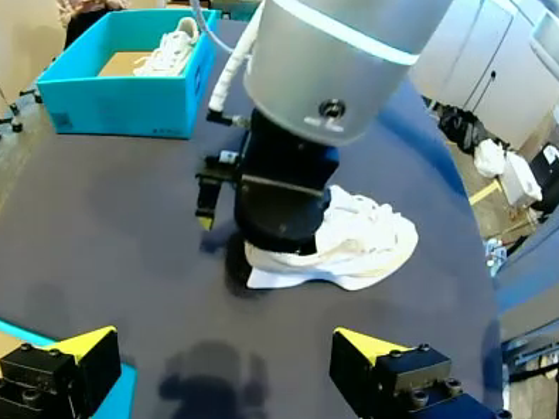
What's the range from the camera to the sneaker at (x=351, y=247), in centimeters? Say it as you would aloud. thirty-seven centimetres
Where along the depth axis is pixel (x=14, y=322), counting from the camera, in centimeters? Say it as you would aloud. twenty-eight centimetres
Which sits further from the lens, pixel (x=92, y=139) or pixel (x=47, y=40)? pixel (x=47, y=40)
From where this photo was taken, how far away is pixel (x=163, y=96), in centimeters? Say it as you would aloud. forty-five centimetres
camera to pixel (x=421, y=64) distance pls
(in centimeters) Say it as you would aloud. two hundred two centimetres
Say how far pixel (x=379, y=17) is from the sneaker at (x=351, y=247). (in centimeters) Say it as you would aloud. twenty-nine centimetres
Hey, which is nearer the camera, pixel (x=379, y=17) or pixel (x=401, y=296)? pixel (x=379, y=17)
